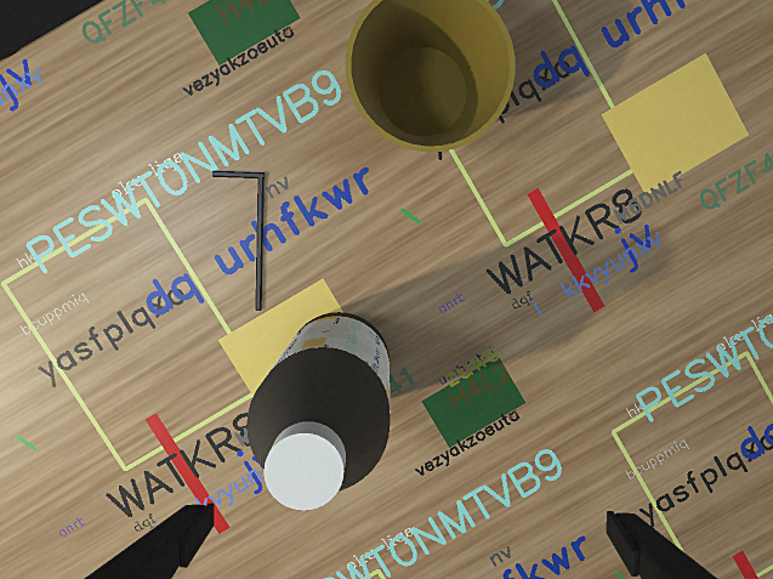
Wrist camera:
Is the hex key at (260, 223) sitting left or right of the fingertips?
left

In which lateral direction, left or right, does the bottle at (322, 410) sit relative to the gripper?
left

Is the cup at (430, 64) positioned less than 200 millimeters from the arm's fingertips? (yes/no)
No

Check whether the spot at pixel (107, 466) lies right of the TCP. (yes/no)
No

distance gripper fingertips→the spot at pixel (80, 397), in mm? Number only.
328

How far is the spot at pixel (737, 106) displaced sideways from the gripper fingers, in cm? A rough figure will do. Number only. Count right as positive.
21

